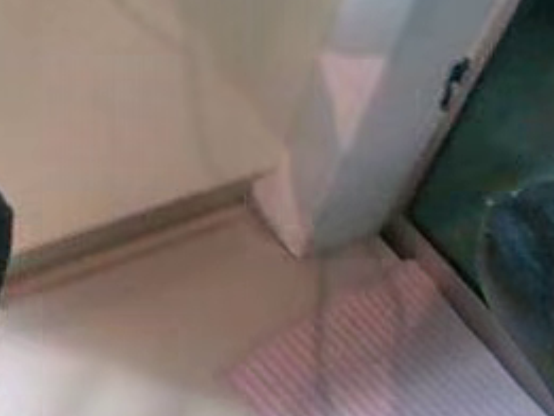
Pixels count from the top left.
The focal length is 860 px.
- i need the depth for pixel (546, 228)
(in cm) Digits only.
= 9.5
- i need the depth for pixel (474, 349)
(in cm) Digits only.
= 108.1
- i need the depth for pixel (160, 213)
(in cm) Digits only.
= 101.7
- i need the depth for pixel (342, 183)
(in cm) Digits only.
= 101.7
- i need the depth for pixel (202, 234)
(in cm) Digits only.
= 107.2
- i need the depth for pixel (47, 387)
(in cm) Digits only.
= 88.6
